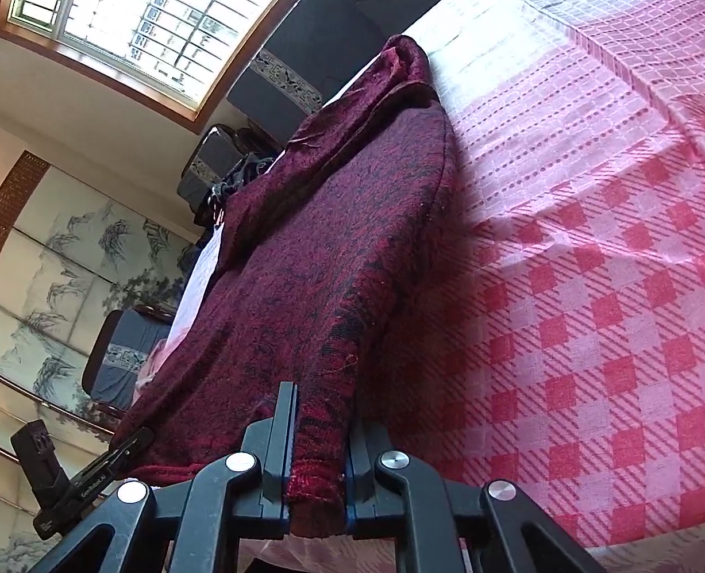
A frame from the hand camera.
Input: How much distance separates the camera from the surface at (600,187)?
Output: 5.3 inches
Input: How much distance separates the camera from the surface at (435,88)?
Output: 12.3 inches
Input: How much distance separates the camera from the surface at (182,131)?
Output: 66.7 inches
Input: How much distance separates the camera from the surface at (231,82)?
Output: 57.5 inches
